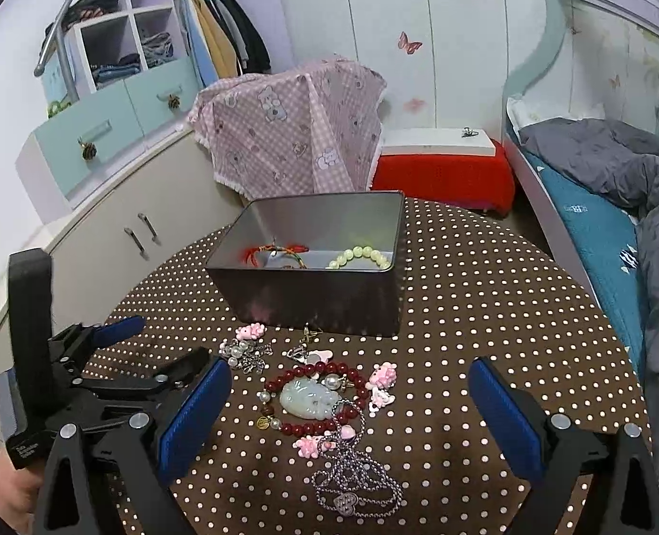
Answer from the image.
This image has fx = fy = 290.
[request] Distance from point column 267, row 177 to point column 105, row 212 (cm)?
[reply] 60.8 centimeters
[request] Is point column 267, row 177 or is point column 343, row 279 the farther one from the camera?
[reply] point column 267, row 177
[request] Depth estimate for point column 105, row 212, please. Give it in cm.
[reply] 64.6 centimeters
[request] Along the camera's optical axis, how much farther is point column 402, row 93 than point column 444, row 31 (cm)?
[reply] 31.5 centimeters
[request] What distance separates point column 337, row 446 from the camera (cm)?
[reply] 15.5 centimeters
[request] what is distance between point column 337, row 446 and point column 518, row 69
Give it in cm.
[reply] 172.0 centimeters
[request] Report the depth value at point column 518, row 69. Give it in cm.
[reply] 102.8 centimeters
